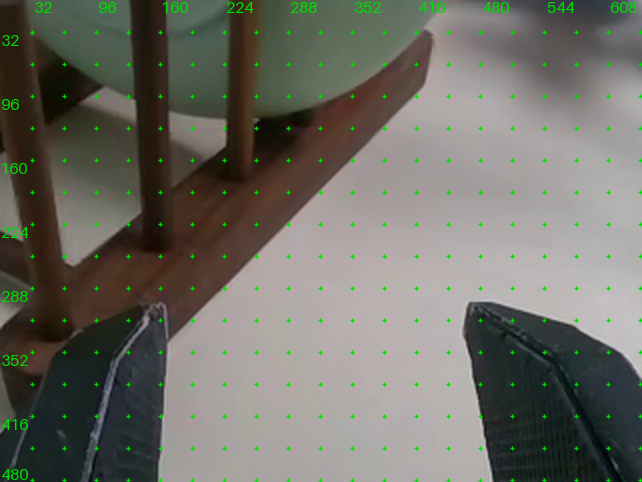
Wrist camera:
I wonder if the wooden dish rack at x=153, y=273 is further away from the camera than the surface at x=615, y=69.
No.
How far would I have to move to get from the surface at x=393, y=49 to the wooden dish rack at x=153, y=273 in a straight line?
Approx. 8.9 cm.
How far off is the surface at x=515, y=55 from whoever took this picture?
Approx. 33.5 cm.
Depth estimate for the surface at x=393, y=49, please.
Approx. 21.8 cm.
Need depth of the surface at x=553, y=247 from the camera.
Approx. 23.9 cm.
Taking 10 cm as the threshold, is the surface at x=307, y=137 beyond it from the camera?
Yes.
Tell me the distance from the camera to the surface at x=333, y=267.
Approx. 22.3 cm.
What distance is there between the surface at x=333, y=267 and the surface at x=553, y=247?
Approx. 6.6 cm.
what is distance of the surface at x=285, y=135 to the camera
Approx. 24.6 cm.
